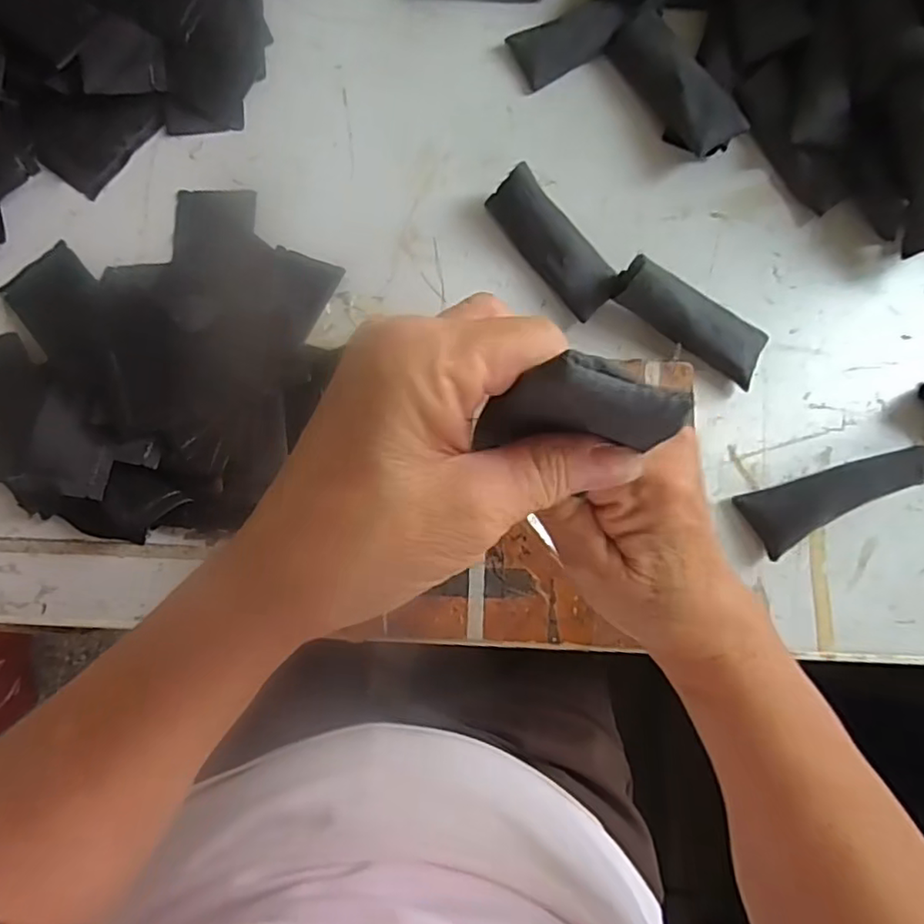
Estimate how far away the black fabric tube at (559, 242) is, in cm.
39.2
